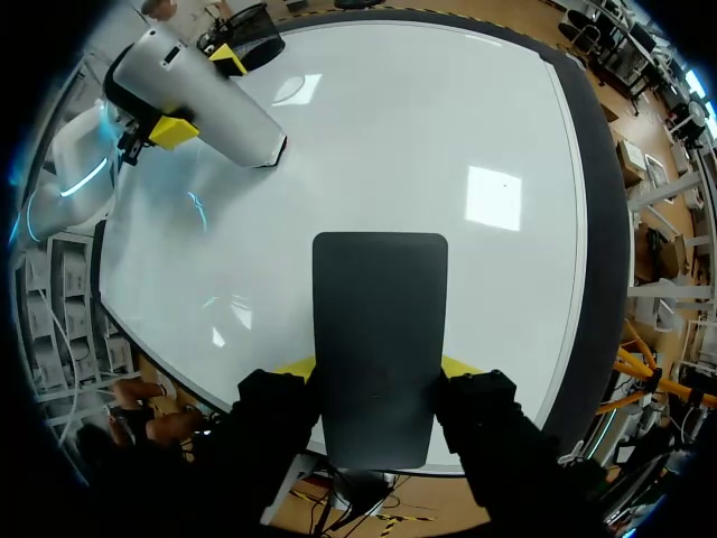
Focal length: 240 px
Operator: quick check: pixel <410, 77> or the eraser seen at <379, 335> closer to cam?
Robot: the eraser seen at <379, 335>
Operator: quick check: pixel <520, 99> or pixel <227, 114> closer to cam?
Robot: pixel <227, 114>
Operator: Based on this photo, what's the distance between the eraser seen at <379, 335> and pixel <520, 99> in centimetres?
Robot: 30.2 centimetres
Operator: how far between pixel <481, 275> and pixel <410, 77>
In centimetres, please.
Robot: 22.8 centimetres
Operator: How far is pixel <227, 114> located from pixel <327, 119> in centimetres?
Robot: 11.2 centimetres
